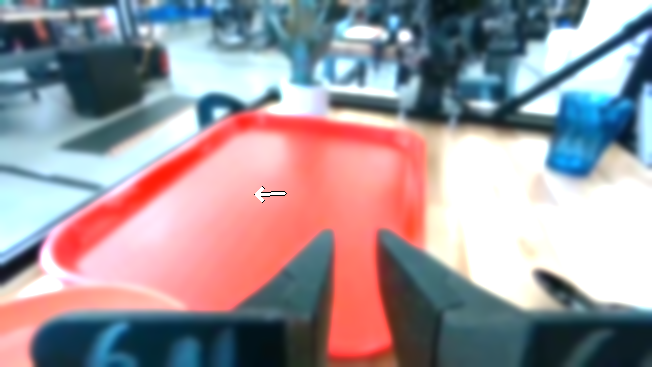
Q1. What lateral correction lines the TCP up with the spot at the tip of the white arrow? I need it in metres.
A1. left by 0.105

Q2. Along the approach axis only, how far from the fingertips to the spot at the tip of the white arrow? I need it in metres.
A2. 0.306

